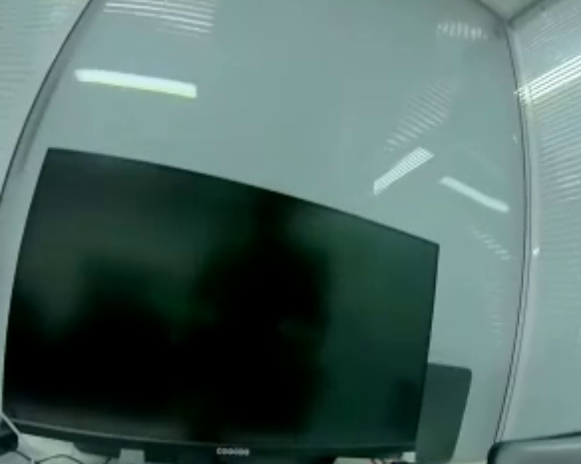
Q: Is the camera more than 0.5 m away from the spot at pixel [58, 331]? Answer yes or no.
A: No
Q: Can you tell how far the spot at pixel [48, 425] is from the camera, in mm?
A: Maybe 254 mm.
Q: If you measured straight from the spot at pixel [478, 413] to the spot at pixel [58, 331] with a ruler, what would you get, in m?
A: They're about 0.930 m apart.
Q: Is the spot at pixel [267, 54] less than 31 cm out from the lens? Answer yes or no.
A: No
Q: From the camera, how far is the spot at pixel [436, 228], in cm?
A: Its depth is about 69.9 cm.
